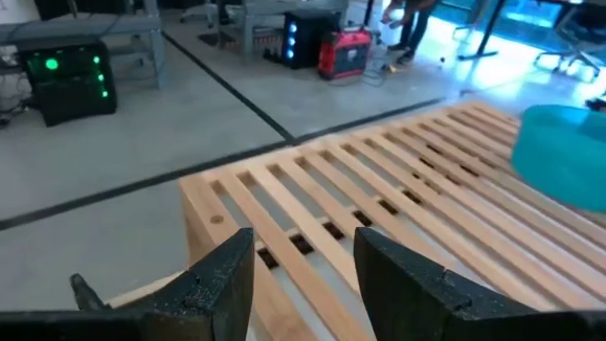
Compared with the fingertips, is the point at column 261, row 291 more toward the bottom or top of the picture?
The point at column 261, row 291 is closer to the bottom edge than the fingertips.
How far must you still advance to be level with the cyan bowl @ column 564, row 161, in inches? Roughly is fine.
Approximately 7 in.
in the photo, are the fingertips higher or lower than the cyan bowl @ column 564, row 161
The fingertips are lower in the photo.
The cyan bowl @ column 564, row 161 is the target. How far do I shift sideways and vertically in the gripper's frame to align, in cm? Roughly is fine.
In the gripper's own frame, pointing the fingers straight at the cyan bowl @ column 564, row 161 calls for a shift of 23 cm right and 2 cm down.
